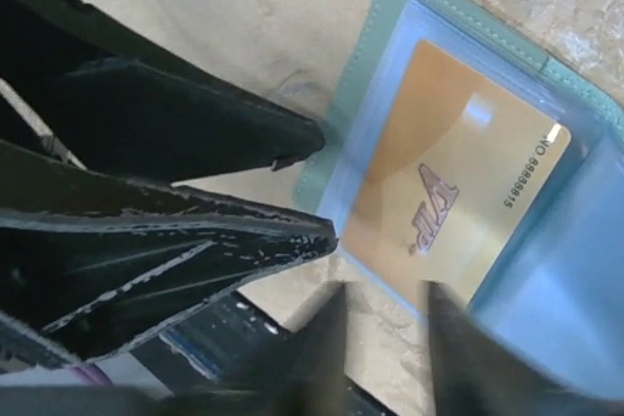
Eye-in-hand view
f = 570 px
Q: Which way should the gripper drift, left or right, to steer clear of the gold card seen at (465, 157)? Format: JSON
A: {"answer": "left"}
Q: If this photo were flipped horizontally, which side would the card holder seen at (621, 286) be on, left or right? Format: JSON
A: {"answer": "left"}
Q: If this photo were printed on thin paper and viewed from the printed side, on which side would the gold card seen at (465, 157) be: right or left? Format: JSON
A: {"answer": "right"}
